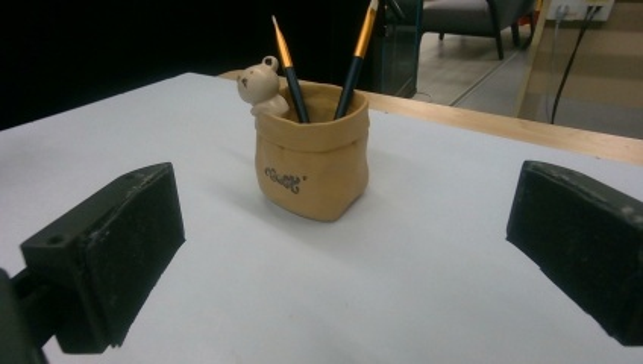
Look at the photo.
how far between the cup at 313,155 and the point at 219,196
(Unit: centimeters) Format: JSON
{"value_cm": 11}
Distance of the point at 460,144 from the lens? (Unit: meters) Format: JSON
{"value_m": 0.32}
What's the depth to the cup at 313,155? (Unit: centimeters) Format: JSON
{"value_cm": 20}
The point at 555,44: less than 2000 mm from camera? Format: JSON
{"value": true}
